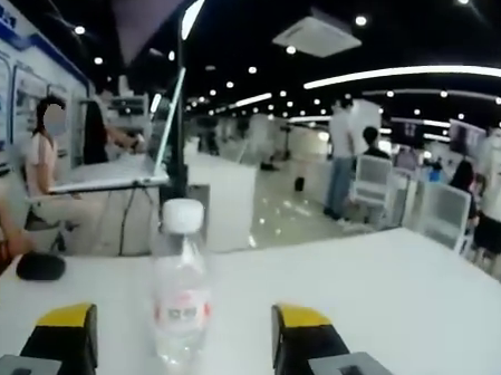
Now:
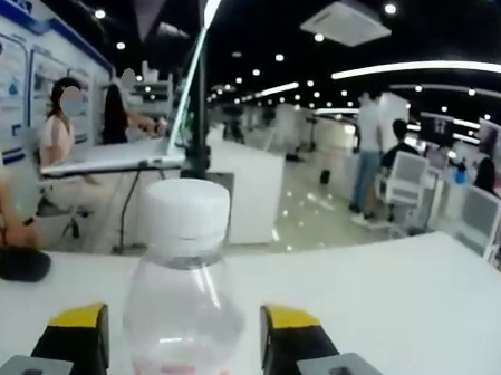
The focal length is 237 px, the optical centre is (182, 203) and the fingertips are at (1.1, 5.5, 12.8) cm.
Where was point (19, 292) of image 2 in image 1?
[41, 289]
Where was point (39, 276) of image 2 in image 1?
[56, 276]
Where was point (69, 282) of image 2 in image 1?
[83, 279]
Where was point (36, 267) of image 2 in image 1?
[53, 268]
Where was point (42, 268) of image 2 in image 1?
[59, 269]
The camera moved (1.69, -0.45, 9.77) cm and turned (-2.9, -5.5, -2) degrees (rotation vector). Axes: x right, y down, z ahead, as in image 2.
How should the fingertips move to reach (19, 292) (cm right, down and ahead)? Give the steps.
Same point in image 1: (41, 289)
Lens distortion: too large to triangulate
Depth by eye ≈ 24.4 cm
Right of the camera ≈ -21.7 cm
Down from the camera ≈ 11.9 cm
From the fingertips = (right, down, depth) - fingertips = (-21.7, 11.9, 24.4) - (1.1, 5.5, 12.8) = (-22.8, 6.4, 11.6) cm
Would the fingertips close on that exact spot? no
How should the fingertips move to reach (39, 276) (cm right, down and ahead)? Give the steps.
Same point in image 1: (56, 276)
Lens distortion: too large to triangulate
Depth by eye ≈ 27.6 cm
Right of the camera ≈ -20.0 cm
Down from the camera ≈ 10.1 cm
From the fingertips = (right, down, depth) - fingertips = (-20.0, 10.1, 27.6) - (1.1, 5.5, 12.8) = (-21.1, 4.6, 14.8) cm
Would the fingertips close on that exact spot? no
